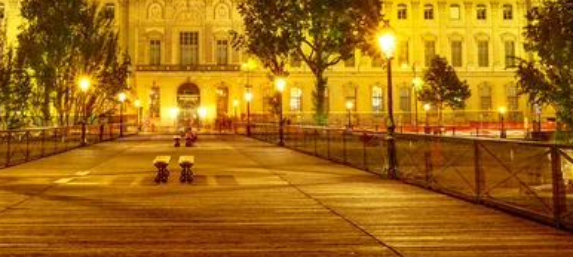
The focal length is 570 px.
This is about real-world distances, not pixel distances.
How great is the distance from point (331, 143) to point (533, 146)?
11.4 meters

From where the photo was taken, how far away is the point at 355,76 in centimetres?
6832

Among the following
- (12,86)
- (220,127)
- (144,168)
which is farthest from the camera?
(220,127)

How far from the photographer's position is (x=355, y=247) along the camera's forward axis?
6.47 meters

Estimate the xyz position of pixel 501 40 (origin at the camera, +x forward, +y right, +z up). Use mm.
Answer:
(71306, 25747, 10629)

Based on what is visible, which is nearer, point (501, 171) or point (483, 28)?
point (501, 171)

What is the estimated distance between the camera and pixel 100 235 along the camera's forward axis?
6824 mm

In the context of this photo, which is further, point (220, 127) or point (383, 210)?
point (220, 127)

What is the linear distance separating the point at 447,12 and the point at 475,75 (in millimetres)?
8214

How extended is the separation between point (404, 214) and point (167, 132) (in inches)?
1833

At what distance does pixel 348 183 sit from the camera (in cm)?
1271

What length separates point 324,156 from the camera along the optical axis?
66.6ft

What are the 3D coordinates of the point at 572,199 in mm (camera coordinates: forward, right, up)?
(7740, 3659, -915)

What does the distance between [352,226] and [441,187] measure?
4241 millimetres

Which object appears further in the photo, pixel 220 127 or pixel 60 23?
pixel 220 127

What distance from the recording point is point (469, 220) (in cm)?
827

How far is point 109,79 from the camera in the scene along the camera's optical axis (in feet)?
123

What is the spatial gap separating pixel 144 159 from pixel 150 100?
42984 mm

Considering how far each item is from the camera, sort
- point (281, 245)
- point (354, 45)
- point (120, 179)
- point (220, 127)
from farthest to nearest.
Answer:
point (220, 127) → point (354, 45) → point (120, 179) → point (281, 245)

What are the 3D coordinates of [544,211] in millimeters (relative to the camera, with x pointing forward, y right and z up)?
(8068, 3452, -1119)

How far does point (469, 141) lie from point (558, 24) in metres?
25.4

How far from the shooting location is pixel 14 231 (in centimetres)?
697

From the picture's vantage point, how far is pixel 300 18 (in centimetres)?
3975
